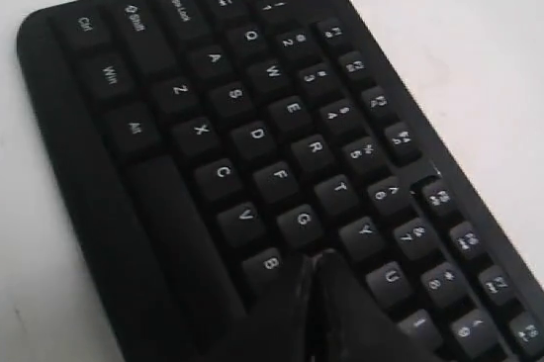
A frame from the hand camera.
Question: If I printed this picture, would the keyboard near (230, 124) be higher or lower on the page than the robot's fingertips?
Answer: Higher

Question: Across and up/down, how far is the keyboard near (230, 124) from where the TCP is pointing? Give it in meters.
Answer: Left 0.030 metres and up 0.026 metres

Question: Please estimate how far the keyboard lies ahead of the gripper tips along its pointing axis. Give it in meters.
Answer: 0.086 metres

